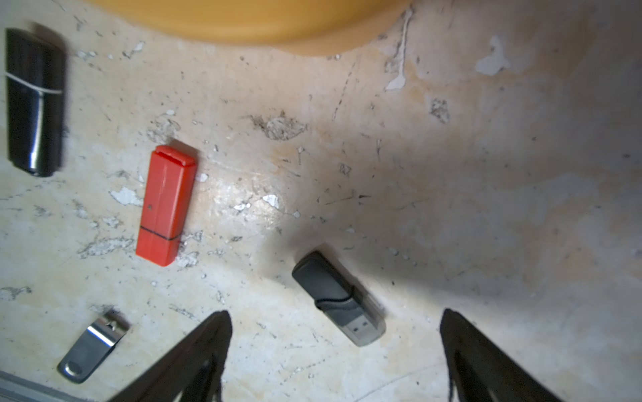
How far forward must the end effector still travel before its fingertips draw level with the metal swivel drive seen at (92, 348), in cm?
approx. 1.8cm
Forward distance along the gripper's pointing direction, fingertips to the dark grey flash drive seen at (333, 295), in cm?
approx. 1.5cm
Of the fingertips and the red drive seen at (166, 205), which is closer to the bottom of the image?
the fingertips
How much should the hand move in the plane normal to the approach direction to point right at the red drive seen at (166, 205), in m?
left by 0.073m, up by 0.040m
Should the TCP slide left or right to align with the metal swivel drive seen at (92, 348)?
left
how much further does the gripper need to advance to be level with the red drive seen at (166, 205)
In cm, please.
approx. 2.7cm
